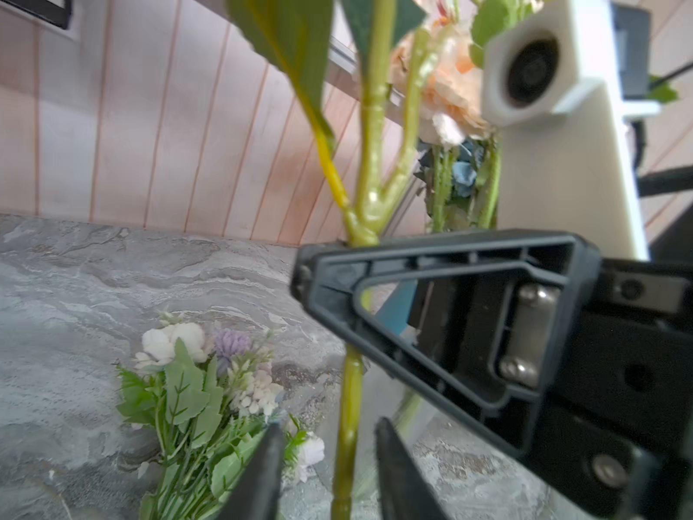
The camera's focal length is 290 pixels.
From the viewpoint of this photo, pixel x=72, y=80 is 37 cm away.
The 3D distance between pixel x=663, y=406 and pixel x=560, y=346 comes to 2 cm.
Weighing pixel x=252, y=200 against pixel x=560, y=346 for camera distance, the nearer is pixel x=560, y=346.
In this image, the depth of pixel x=580, y=214 is roughly 11 cm.
Pixel x=601, y=445 lies at roughly 8 cm from the camera.
